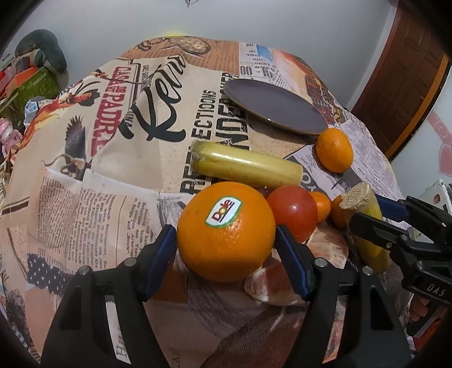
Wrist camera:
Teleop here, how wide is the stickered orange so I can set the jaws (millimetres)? 57mm.
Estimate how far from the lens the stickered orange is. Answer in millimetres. 85mm.
